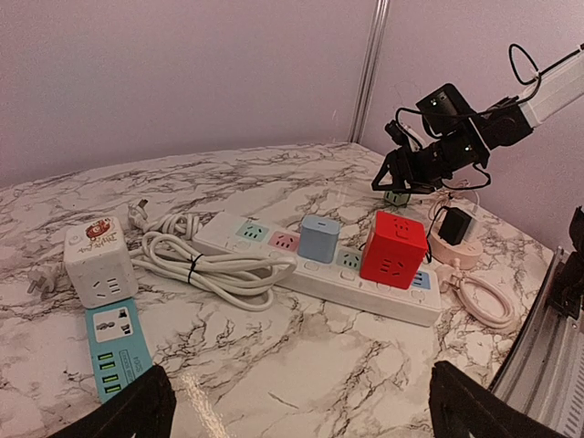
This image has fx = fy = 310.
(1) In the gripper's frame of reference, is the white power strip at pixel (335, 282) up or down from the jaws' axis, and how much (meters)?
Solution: Down 0.104 meters.
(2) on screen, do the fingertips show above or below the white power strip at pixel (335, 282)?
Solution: Below.
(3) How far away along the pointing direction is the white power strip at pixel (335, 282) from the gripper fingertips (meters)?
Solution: 0.207 meters.
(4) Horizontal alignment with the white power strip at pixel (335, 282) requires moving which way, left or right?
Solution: Right.
